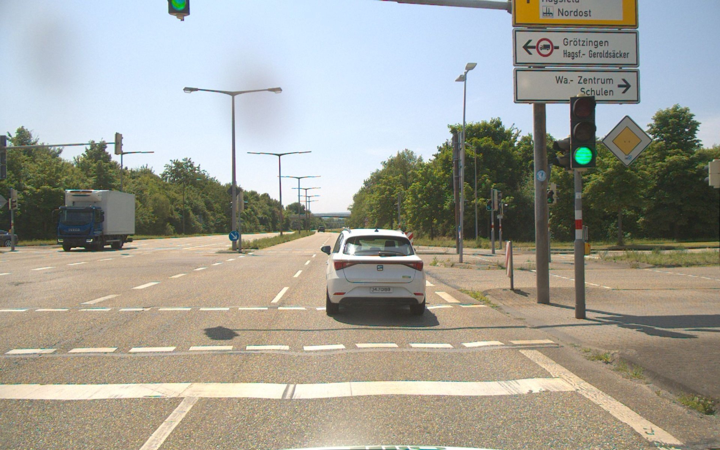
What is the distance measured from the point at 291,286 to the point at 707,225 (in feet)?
151

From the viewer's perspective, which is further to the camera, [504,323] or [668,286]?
[668,286]

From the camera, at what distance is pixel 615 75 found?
473 inches

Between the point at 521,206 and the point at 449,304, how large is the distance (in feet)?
155

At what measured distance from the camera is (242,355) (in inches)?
283

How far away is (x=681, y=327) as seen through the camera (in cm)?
891

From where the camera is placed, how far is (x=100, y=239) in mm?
36680

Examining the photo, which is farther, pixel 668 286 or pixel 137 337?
pixel 668 286

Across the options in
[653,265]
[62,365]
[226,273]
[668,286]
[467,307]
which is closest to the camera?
[62,365]

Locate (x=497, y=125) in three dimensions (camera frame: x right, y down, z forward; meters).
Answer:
(12.77, -8.85, 58.58)

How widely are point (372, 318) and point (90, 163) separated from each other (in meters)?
77.0

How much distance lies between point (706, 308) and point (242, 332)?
8188 mm

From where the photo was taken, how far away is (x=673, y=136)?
168ft

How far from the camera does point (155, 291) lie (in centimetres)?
1398

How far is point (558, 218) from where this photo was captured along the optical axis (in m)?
52.4

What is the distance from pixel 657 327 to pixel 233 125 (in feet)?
97.4

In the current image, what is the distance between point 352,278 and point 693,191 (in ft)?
156

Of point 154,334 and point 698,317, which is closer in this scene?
point 154,334

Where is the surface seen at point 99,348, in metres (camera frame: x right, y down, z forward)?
(-3.31, 1.50, 7.50)

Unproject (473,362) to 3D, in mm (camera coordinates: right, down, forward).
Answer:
(1201, 1512, 6794)

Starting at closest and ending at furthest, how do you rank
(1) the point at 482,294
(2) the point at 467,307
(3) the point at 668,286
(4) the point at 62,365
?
(4) the point at 62,365 < (2) the point at 467,307 < (1) the point at 482,294 < (3) the point at 668,286

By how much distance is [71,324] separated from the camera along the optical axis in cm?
934

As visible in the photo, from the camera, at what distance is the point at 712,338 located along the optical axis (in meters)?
7.75
